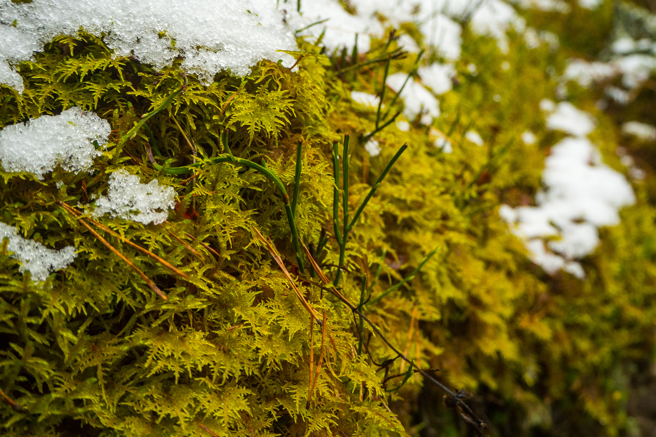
camera-to-green stem near 344,210 distance (mm): 133
distance camera to the orange pine needle near 127,241 (mm): 118
nearest to cam (point 247,61|point 122,371): point 122,371
